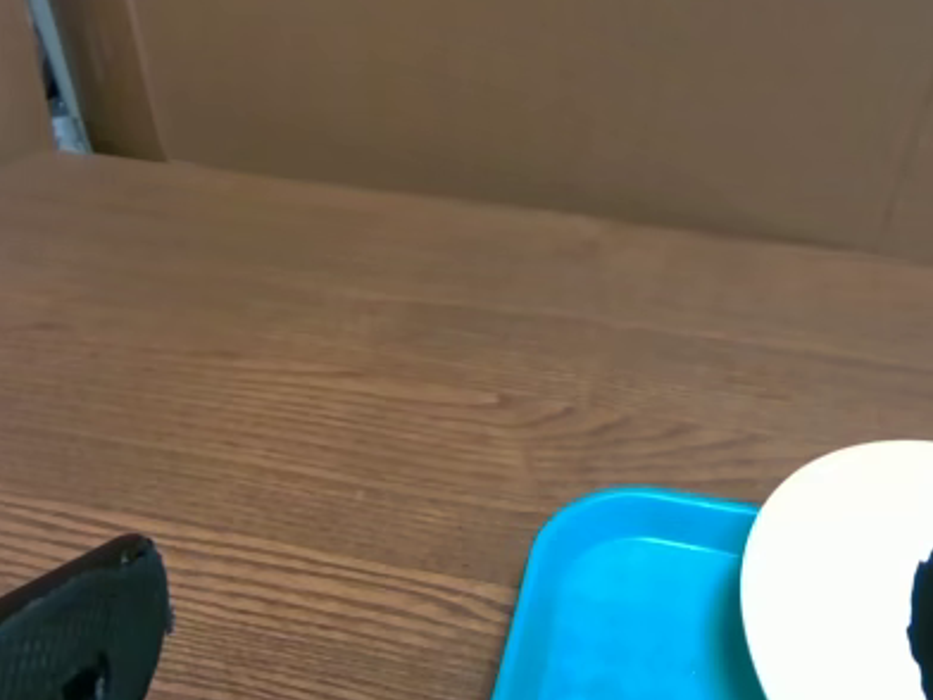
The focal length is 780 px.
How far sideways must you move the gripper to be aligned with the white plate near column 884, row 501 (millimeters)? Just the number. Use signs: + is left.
-137

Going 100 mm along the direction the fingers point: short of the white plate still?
yes

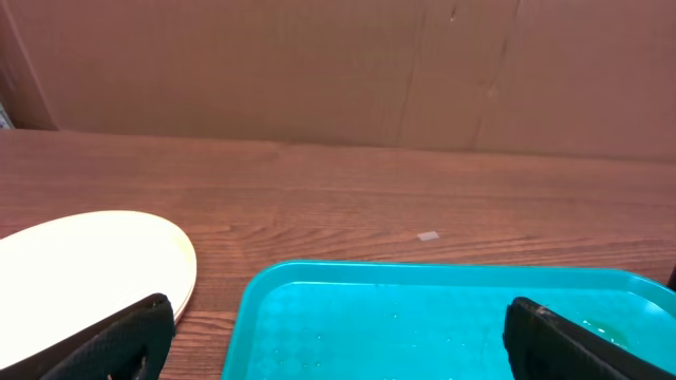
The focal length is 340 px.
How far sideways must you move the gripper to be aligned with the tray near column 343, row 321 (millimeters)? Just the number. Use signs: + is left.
-4

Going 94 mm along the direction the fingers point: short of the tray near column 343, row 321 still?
yes

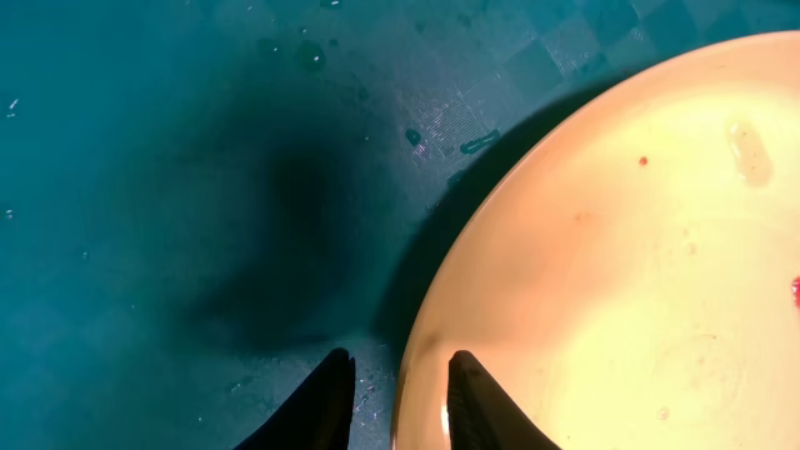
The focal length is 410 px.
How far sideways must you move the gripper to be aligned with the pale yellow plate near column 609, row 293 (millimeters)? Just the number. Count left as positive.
-57

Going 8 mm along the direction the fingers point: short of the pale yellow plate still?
yes

